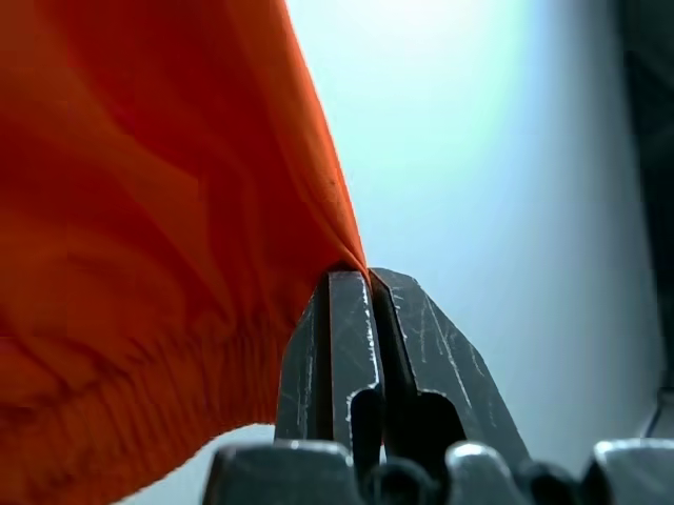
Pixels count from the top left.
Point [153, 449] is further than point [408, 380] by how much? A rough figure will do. Around 53 millimetres
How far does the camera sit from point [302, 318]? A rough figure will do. Around 75 millimetres
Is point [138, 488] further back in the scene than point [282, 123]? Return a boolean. True
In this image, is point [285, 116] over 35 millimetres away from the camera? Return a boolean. True
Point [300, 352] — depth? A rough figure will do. Around 67 millimetres
